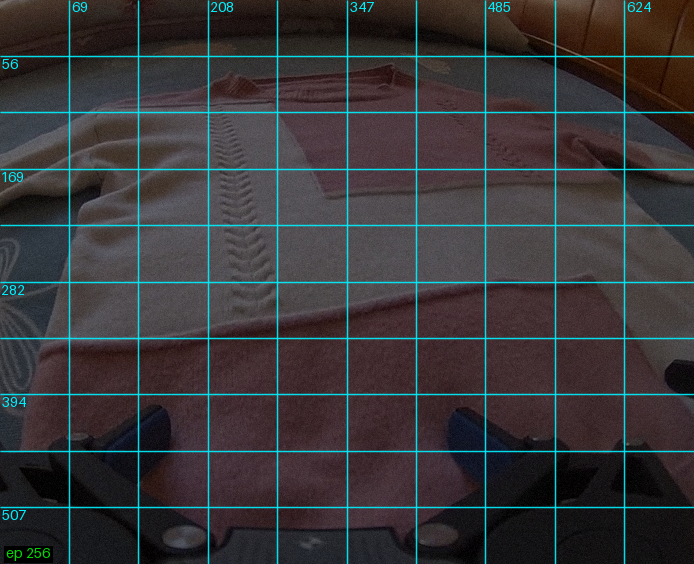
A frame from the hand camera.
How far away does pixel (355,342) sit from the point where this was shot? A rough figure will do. 176mm from the camera.
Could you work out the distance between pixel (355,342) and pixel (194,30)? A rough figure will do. approx 827mm
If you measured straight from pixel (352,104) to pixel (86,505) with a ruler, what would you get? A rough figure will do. Approximately 415mm.
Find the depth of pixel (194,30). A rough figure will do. I'd estimate 721mm.
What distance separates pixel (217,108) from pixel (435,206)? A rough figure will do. About 243mm.
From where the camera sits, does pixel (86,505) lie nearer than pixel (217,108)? yep
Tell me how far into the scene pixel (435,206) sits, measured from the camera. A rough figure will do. 268mm or so.
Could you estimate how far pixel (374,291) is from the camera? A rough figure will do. I'd say 199mm.
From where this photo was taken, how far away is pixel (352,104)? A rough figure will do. 409mm from the camera.
